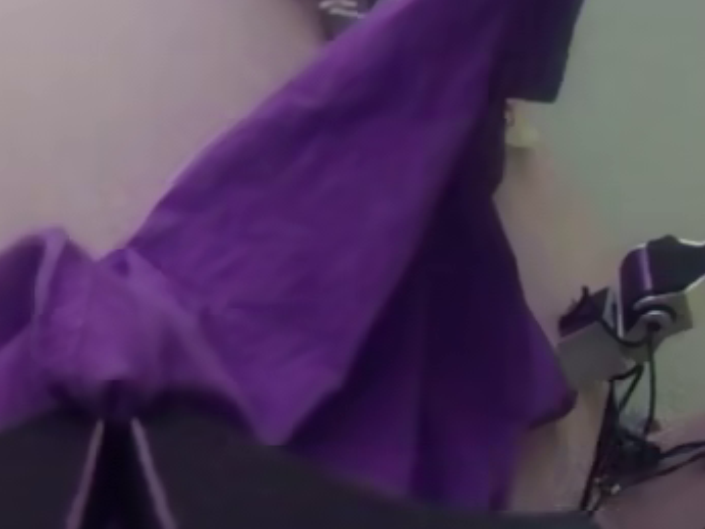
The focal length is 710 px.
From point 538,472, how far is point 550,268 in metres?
0.232

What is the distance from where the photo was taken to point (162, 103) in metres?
0.391

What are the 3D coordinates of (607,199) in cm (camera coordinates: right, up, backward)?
(72.1, 16.4, -186.3)

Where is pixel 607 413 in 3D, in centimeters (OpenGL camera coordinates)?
(26.8, -14.7, -67.6)

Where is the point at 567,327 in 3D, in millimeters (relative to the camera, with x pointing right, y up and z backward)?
(208, -60, -649)

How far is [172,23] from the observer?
428mm

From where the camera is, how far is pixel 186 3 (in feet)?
1.475

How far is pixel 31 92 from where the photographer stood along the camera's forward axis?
1.059ft

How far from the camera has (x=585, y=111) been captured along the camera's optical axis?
1808mm

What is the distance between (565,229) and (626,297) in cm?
18.1

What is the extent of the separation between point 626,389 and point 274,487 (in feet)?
2.325

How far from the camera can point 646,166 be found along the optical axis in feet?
5.828

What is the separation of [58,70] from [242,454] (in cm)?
32.6

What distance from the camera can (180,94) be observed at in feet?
1.329

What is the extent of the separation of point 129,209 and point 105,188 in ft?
0.053

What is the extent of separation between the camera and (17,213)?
0.954ft

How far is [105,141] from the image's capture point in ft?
1.137
